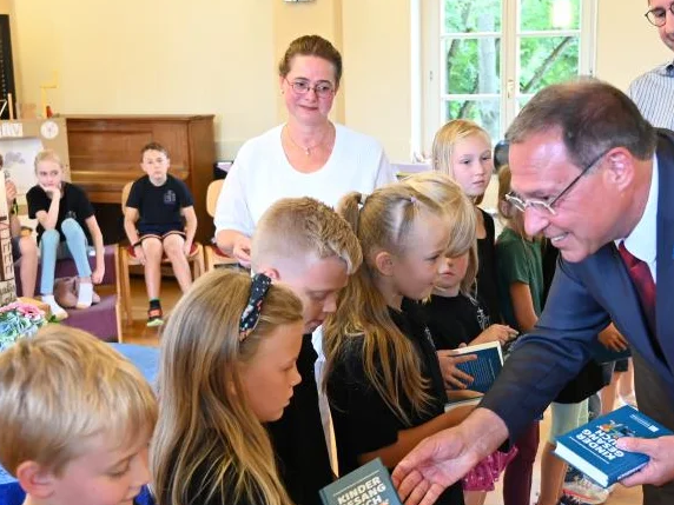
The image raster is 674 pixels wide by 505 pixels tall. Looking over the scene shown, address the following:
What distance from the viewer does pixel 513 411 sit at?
1.74 metres

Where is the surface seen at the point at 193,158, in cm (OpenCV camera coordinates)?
(-102, -68, 650)

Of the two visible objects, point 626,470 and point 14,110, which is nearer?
point 626,470

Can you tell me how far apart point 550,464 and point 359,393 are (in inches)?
55.4

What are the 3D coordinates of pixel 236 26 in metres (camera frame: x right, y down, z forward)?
(-0.75, -1.69, 6.75)

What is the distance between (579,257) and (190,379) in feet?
2.18

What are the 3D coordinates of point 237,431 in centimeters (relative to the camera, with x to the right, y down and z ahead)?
(-16, 28, 141)

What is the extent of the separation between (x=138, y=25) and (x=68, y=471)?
20.4 ft

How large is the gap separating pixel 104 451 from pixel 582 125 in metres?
0.83

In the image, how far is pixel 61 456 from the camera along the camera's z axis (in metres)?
1.22

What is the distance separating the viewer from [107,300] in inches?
207

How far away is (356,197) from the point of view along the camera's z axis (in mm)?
2102

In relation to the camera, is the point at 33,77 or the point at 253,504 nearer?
the point at 253,504

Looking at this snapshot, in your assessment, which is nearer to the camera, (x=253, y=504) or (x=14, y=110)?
(x=253, y=504)

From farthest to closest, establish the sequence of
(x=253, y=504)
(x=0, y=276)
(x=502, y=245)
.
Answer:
(x=502, y=245), (x=0, y=276), (x=253, y=504)

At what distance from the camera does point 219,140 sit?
6.93m

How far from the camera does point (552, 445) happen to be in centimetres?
291

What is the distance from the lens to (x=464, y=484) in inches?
88.0

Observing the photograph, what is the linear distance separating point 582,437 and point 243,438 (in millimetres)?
567

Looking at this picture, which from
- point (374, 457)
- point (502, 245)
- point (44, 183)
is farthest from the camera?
point (44, 183)

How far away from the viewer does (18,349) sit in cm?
128

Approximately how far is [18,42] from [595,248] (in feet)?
22.1

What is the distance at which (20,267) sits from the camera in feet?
16.2
